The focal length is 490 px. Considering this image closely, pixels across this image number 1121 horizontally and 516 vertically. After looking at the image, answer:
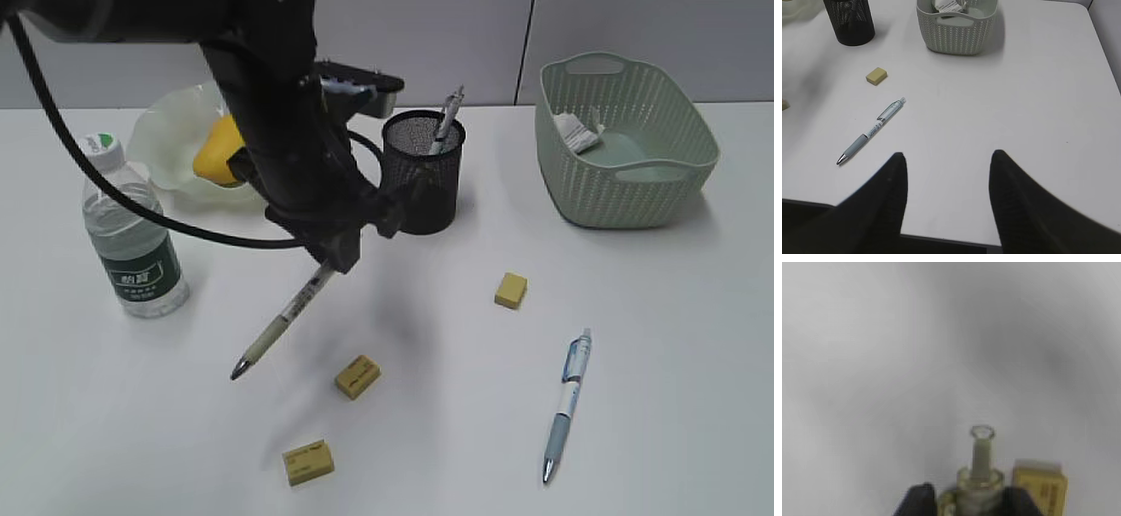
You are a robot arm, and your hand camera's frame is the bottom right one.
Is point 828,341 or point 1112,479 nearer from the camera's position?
point 828,341

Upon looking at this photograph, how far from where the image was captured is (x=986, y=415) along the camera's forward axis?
0.21m

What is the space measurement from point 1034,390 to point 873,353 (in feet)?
0.23

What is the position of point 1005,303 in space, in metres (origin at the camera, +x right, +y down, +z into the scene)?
(0.022, -0.035, 0.203)

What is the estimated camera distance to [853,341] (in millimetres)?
202

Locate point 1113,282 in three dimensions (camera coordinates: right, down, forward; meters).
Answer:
(0.067, -0.044, 0.205)

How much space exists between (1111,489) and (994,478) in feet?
0.43

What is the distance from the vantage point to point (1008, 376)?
20.9 centimetres

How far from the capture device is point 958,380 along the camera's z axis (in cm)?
20.8

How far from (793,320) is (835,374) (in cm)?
2.7

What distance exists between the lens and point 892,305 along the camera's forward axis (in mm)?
200

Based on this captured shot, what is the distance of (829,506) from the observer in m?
0.21

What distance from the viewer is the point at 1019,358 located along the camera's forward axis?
0.682 feet

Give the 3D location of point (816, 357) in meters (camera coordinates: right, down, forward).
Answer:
(-0.055, -0.013, 0.202)

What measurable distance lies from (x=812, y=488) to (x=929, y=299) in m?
0.10

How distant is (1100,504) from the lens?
0.22m

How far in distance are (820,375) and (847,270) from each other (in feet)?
0.14

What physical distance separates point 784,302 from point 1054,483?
134mm

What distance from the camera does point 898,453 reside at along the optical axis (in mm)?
212
